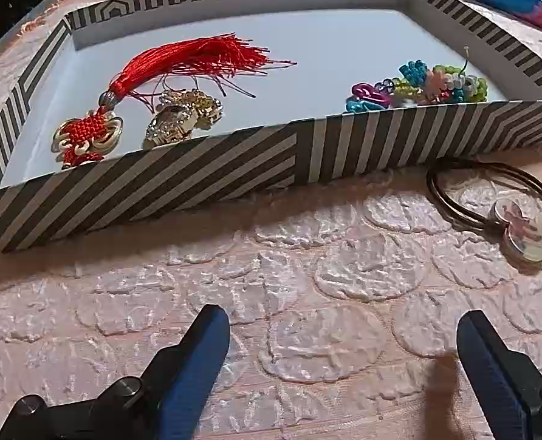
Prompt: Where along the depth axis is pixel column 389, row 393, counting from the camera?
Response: It's about 4.2 inches away.

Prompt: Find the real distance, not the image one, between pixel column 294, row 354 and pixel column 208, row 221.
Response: roughly 2.6 inches

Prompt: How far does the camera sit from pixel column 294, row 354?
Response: About 4.6 inches.

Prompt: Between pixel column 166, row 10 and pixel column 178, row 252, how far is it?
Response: 9.5 inches

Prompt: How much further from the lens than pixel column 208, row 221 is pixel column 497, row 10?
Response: Around 8.2 inches deeper.

